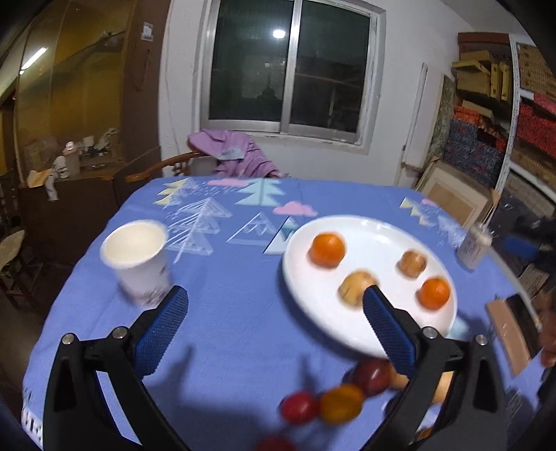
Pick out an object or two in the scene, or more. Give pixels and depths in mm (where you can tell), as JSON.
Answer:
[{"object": "white paper cup", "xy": [137, 260]}, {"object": "brown-orange fruit", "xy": [412, 264], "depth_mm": 261}, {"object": "white oval plate", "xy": [350, 325], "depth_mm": 207}, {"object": "drink can", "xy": [473, 248]}, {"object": "yellow-brown fruit", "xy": [355, 291], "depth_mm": 217}, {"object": "purple cloth", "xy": [229, 156], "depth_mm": 963}]

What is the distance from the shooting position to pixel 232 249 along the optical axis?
311 millimetres

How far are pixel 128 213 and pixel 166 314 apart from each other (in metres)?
0.37

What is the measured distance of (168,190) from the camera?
439 millimetres

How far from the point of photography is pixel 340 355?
0.18 meters

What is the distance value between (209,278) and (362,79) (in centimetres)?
153.4

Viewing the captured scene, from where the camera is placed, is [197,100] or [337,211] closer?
[337,211]

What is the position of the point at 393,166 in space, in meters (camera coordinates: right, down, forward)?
(0.869, -0.457, 1.345)

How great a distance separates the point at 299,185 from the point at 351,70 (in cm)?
120.1

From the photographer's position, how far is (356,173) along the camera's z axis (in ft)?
4.50

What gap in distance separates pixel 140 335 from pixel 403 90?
165.7cm

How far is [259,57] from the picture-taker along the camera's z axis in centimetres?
103.5

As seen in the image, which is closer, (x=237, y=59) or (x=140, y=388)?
(x=140, y=388)

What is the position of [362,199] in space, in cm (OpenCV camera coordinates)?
(21.8, -7.3, 49.9)

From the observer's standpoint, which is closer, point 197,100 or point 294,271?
point 294,271

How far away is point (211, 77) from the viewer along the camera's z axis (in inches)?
42.96

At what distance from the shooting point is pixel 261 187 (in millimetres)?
486

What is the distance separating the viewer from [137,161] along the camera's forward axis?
87.8cm
